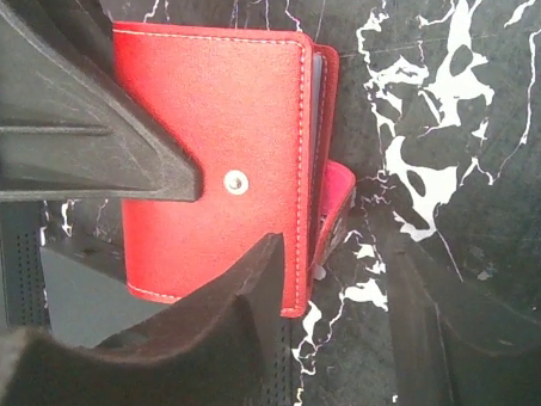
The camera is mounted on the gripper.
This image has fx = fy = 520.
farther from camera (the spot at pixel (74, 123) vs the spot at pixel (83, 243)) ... The spot at pixel (83, 243)
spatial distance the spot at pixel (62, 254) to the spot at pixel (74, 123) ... 132 millimeters
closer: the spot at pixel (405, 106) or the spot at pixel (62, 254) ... The spot at pixel (405, 106)
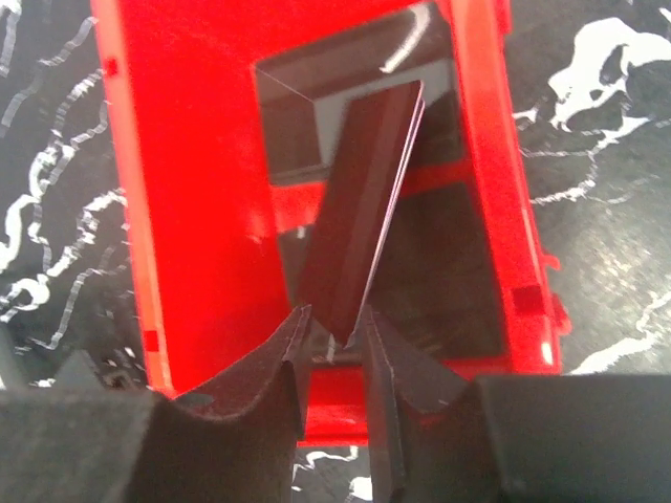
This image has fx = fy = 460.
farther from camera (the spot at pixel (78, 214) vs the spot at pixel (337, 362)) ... The spot at pixel (78, 214)
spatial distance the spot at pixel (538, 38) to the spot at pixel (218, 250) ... 143 millimeters
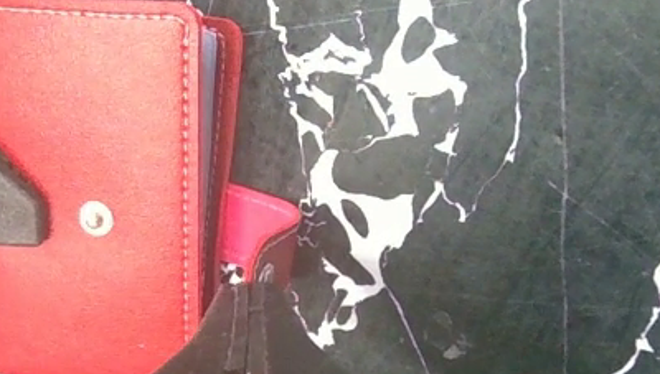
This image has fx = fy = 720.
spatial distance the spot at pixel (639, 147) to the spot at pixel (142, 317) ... 116 millimeters
